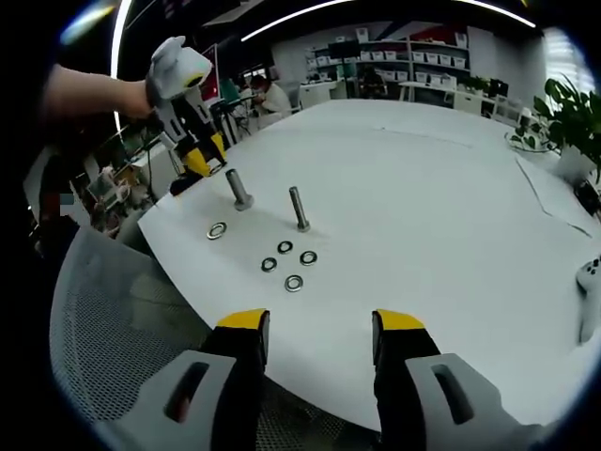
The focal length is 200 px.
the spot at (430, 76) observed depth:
305.6 cm
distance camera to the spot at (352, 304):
16.9 cm
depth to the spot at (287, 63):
386.4 cm
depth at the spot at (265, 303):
18.6 cm
